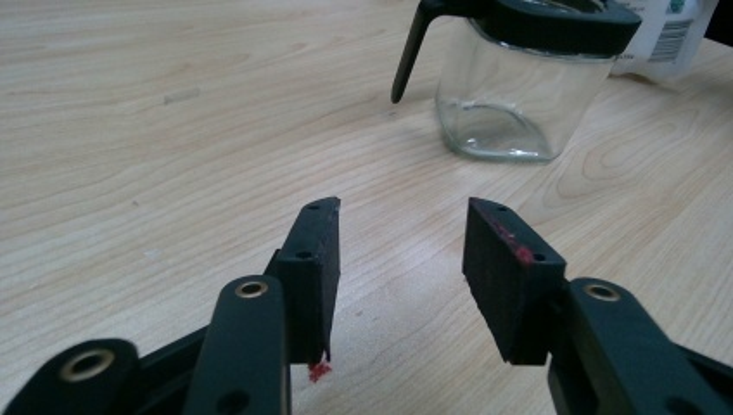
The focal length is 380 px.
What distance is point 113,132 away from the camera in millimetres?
198

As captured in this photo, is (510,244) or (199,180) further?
(199,180)

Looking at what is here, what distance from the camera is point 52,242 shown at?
0.481 feet

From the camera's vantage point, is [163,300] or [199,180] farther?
[199,180]

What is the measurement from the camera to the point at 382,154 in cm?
21.2

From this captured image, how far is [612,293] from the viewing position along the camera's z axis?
6.6 centimetres

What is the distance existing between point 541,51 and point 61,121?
246mm

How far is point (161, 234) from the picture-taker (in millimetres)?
156

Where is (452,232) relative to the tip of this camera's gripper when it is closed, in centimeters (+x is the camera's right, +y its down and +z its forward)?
(3.0, 0.4, 6.3)

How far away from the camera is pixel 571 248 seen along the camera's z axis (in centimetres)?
17.8

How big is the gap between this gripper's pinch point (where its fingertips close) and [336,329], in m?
0.05

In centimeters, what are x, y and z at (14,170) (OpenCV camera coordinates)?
(-16.1, -1.7, 17.1)

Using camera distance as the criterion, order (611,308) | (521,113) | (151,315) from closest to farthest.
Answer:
1. (611,308)
2. (151,315)
3. (521,113)

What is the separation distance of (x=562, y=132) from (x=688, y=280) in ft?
0.30

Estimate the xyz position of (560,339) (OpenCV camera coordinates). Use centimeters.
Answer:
(3.6, 2.5, 7.0)

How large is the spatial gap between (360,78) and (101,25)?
0.20 m

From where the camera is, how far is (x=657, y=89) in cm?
32.6

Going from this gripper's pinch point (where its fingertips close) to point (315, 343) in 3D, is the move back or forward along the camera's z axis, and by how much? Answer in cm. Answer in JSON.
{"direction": "back", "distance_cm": 3.6}

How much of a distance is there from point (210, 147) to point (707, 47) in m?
0.54

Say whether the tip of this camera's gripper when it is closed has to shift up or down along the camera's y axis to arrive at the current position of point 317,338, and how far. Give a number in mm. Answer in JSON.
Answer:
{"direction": "down", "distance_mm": 19}

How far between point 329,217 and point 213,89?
189mm

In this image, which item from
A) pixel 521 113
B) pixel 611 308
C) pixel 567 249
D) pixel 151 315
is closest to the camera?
pixel 611 308

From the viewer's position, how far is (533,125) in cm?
20.2

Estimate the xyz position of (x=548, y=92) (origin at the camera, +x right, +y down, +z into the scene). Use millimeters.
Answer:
(92, -58, 189)

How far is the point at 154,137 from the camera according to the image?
0.20 m

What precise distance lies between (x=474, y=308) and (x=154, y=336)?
117 mm
